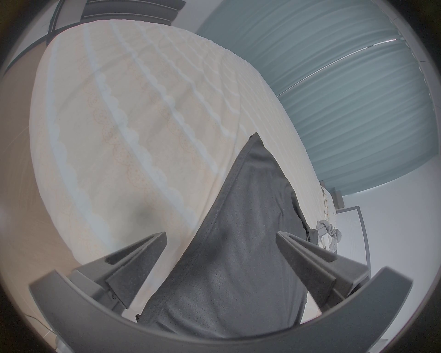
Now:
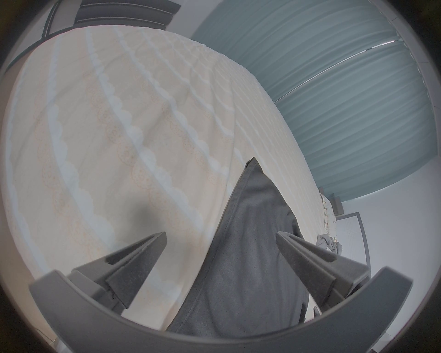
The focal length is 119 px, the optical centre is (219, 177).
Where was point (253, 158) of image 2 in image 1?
[256, 133]
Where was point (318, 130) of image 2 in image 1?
[319, 124]
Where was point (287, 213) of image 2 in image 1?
[286, 184]
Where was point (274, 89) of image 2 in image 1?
[276, 83]
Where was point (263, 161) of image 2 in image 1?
[264, 139]
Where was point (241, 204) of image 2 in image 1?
[247, 163]
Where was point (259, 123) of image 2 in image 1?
[261, 110]
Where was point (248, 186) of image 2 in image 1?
[252, 152]
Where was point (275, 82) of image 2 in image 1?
[278, 76]
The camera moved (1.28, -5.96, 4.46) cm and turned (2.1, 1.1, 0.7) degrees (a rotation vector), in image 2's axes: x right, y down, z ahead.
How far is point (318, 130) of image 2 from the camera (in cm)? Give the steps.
Match in image 1: (319, 124)
Lens distortion: too large to triangulate
Depth by eye ≈ 108.8 cm
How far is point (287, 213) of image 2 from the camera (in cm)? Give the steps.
Match in image 1: (286, 184)
Lens distortion: too large to triangulate
Depth by eye ≈ 27.9 cm
